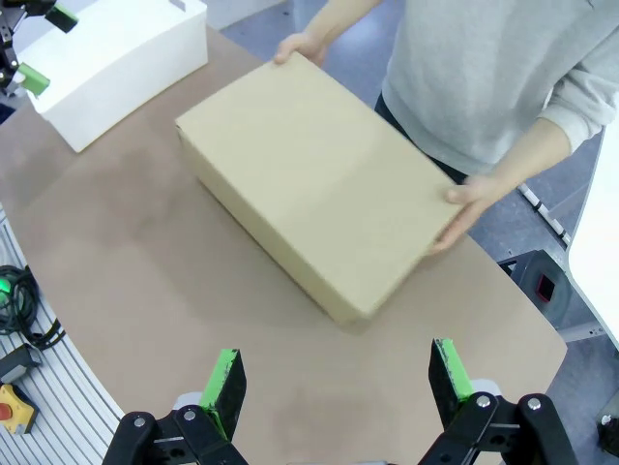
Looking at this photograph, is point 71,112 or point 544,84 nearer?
point 544,84

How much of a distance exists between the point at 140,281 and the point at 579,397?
202.7 cm

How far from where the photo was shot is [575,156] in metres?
1.865

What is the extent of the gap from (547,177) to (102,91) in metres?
2.207

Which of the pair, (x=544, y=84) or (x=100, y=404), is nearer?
(x=544, y=84)

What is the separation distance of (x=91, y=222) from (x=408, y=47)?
2.075 feet

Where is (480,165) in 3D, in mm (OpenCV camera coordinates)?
(365, -160, 675)

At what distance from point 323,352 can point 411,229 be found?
0.212 m

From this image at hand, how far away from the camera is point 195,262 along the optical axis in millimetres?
511

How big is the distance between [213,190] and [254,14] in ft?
7.403

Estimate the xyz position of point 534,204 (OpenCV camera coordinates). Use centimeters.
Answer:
(124.7, -19.5, 165.7)

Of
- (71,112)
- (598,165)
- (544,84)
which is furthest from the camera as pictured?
(598,165)

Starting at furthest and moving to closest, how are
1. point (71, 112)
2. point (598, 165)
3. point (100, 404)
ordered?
1. point (598, 165)
2. point (100, 404)
3. point (71, 112)

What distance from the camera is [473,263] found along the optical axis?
0.554 metres

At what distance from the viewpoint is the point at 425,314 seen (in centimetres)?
51.7

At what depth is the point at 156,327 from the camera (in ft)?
1.552

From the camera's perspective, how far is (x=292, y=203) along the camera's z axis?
0.425 meters

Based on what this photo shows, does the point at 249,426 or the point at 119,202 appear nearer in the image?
the point at 249,426

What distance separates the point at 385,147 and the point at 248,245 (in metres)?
0.248

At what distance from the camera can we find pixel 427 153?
0.724 metres

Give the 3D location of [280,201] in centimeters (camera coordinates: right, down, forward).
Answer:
(-3.4, -4.8, 42.5)

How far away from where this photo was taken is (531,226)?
162.6 cm

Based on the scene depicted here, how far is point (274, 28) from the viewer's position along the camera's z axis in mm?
2082
